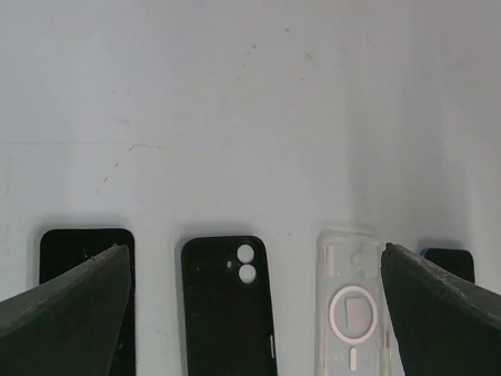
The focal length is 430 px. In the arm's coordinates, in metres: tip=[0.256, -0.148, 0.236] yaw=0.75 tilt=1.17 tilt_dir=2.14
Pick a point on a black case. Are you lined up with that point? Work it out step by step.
Black case: pixel (229, 331)
Spot straight below the gripper: (148, 289)
Error right in the image ≈ 0.068 m
Error up in the image ≈ -0.033 m
Image right, in the arm's axes = (cos(yaw), sin(yaw)) = (cos(0.75), sin(0.75)) = (0.732, 0.682)
Image up, in the arm's axes = (-sin(yaw), cos(yaw)) = (-0.682, 0.732)
Move = error right × image right + error up × image up = 0.068 × (0.732, 0.682) + (-0.033) × (-0.682, 0.732) = (0.072, 0.022) m
Target = tip + move = (0.256, -0.148) + (0.072, 0.022) = (0.328, -0.126) m
Length of the move = √(0.072² + 0.022²) = 0.075 m
Lined up (within 0.02 m)? 0.075 ≥ 0.02, so no
